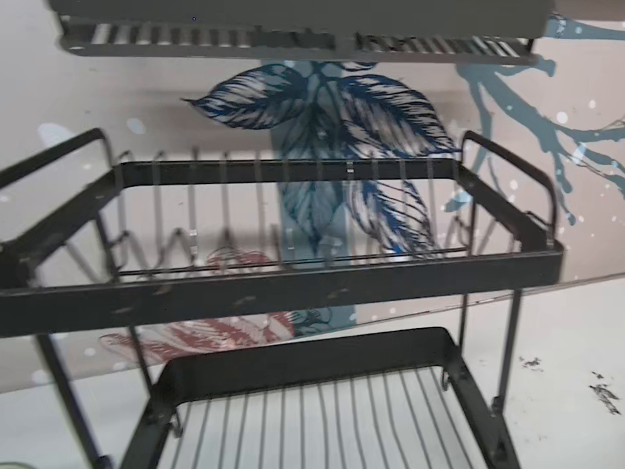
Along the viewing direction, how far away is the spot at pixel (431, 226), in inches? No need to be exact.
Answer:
25
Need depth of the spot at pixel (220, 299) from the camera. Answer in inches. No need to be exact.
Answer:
8
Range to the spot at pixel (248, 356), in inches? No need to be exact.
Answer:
18
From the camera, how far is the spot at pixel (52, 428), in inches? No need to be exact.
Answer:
20
